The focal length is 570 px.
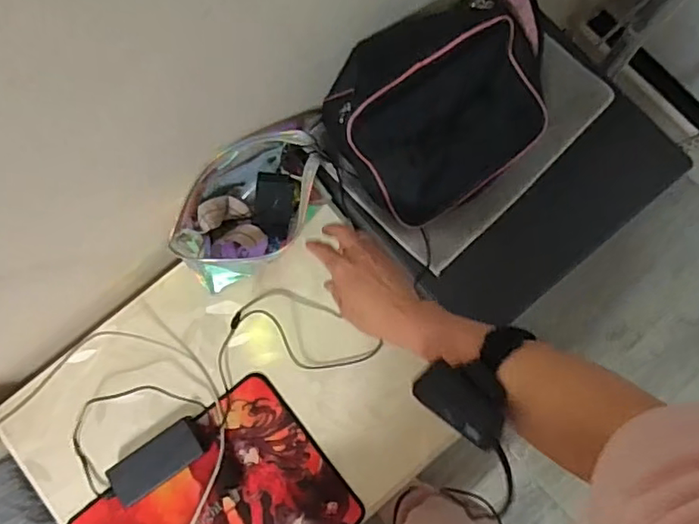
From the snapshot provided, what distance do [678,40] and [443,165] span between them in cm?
85.7

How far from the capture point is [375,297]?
20.13 inches

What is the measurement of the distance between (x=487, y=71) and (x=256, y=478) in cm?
56.5

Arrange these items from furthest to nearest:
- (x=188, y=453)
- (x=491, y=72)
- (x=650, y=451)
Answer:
(x=188, y=453)
(x=491, y=72)
(x=650, y=451)

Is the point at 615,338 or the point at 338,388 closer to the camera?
the point at 338,388

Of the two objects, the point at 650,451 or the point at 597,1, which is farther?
the point at 597,1

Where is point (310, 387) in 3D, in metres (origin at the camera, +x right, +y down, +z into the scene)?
(-0.051, 0.165, 0.755)

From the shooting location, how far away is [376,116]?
0.628 metres

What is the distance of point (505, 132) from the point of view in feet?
2.229

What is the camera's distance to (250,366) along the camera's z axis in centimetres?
76.3

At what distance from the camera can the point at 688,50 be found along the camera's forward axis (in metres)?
1.187

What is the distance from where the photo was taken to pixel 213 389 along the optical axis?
757 millimetres

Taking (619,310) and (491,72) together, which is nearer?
(491,72)

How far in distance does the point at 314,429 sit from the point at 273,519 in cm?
12.0

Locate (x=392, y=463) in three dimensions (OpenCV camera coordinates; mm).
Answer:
(56, 261, 741)

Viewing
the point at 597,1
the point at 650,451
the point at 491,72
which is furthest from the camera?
the point at 597,1

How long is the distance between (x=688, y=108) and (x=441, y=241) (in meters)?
0.824

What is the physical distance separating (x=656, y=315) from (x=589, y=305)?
0.443ft

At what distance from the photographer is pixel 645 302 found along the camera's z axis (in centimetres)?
126.0

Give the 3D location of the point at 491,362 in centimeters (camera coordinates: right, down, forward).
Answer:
(10.5, 7.4, 42.4)

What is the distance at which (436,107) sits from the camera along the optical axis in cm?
63.9

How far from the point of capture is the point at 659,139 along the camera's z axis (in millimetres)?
762

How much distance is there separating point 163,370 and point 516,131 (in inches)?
21.56
